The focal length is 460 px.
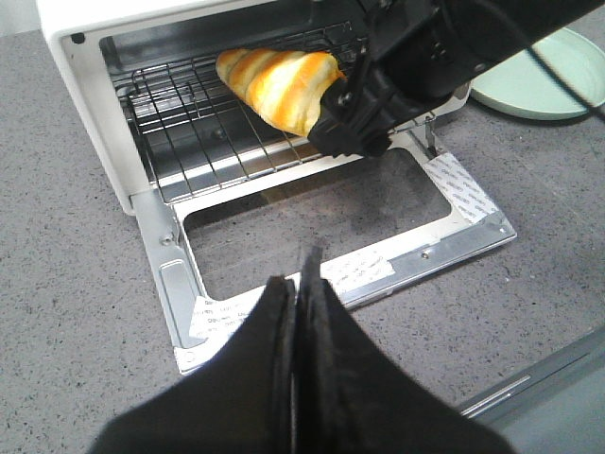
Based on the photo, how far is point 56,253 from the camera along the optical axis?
1.334 ft

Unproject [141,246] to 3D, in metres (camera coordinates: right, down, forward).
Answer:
(-0.144, 0.036, 0.413)

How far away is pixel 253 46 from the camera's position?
0.53 meters

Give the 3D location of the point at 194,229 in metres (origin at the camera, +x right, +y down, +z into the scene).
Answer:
(-0.100, 0.021, 0.425)

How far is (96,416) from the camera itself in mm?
324

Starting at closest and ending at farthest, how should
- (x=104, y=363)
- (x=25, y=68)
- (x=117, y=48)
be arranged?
(x=104, y=363), (x=117, y=48), (x=25, y=68)

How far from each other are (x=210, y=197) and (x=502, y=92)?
372 mm

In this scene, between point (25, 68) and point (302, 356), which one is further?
point (25, 68)

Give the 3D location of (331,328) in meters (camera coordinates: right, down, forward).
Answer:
(0.005, 0.024, 0.091)

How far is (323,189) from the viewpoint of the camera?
458 mm

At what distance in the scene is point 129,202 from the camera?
392 mm

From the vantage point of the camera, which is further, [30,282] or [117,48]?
[117,48]

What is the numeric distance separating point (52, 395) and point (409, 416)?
34.9 centimetres

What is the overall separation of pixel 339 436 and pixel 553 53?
0.66m

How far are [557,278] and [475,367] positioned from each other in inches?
4.59

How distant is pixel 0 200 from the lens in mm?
443

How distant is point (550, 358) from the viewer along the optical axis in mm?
356

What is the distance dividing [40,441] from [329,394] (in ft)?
1.08

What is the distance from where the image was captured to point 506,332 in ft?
1.21

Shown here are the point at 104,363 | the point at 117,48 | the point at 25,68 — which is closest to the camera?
the point at 104,363

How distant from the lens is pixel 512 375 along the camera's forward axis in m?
0.35

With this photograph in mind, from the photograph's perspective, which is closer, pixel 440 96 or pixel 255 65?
pixel 440 96

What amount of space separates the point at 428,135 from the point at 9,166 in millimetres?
418
